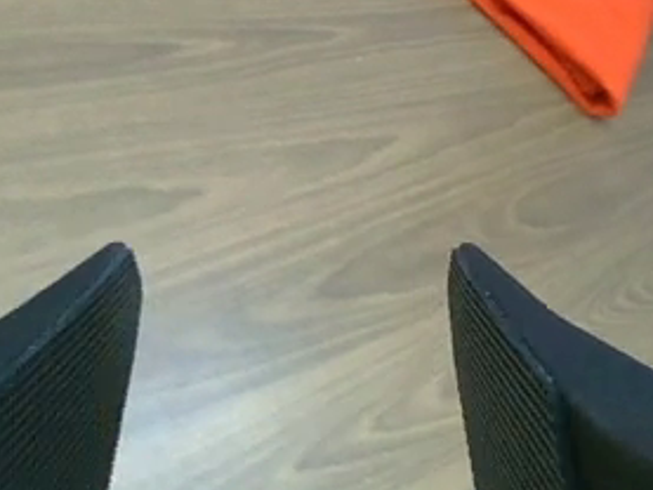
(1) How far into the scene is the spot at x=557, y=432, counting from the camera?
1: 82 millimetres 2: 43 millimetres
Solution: 1
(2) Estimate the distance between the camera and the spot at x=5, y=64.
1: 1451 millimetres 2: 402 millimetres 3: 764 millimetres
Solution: 2
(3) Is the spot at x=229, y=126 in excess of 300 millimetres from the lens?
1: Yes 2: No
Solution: 1
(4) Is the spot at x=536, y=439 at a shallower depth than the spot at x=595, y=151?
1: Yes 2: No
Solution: 1
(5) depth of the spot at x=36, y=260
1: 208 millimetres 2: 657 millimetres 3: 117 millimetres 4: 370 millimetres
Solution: 4
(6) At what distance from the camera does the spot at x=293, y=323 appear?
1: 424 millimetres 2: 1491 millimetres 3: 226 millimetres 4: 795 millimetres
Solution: 1
